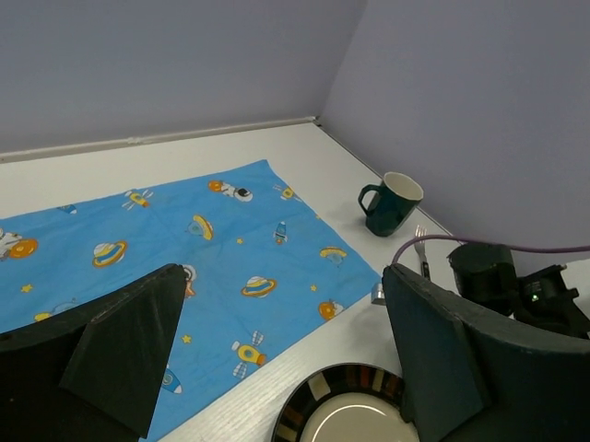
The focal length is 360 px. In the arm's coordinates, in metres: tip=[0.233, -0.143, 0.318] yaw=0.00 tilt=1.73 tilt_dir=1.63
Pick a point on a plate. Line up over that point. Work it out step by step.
Plate: at (355, 415)
Spot straight below the gripper: below the picture
Error right in the picture ≈ 0.184 m
Error up in the picture ≈ 0.074 m
Picture right, in the arm's axes = (cos(yaw), sin(yaw)) = (cos(0.00), sin(0.00)) = (1.000, 0.000)
Picture up, in the arm's axes = (-sin(yaw), cos(yaw)) = (0.000, 1.000)
Move = error right · picture right + error up · picture up = 0.184 · (1.000, 0.000) + 0.074 · (0.000, 1.000) = (0.184, 0.074) m
Goal = tip + move = (0.233, -0.143) + (0.184, 0.074) = (0.417, -0.069) m
Distance to move = √(0.184² + 0.074²) = 0.198 m
Lined up before the move (within 0.02 m)? 0.198 ≥ 0.02, so no
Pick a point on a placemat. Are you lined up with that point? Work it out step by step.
Placemat: at (185, 250)
Spot straight below the gripper: below the picture
Error right in the picture ≈ -0.067 m
Error up in the picture ≈ 0.280 m
Picture right, in the arm's axes = (cos(yaw), sin(yaw)) = (cos(0.00), sin(0.00)) = (1.000, 0.000)
Picture up, in the arm's axes = (-sin(yaw), cos(yaw)) = (0.000, 1.000)
Move = error right · picture right + error up · picture up = -0.067 · (1.000, 0.000) + 0.280 · (0.000, 1.000) = (-0.067, 0.280) m
Goal = tip + move = (0.233, -0.143) + (-0.067, 0.280) = (0.166, 0.137) m
Distance to move = √((-0.067)² + 0.280²) = 0.288 m
Lined up (within 0.02 m)? 0.288 ≥ 0.02, so no
